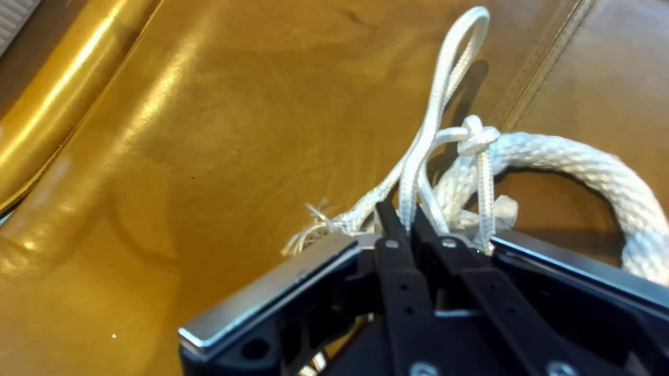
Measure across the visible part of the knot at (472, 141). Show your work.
Physical size ≈ 1.7 cm
Edge pixels: (463, 156), (482, 126)
Size in the image = √((482 − 463)² + (156 − 126)²) = 36 px
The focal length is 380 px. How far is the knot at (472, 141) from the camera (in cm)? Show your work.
Distance from the camera = focal length × physical size / size in the image = 380 × 1.7 / 36 = 17.9 cm
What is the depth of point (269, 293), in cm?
9.9
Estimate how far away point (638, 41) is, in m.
0.227
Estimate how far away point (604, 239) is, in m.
0.206
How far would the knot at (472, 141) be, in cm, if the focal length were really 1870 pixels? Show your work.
Distance from the camera = focal length × physical size / size in the image = 1870 × 1.7 / 36 = 88.3 cm
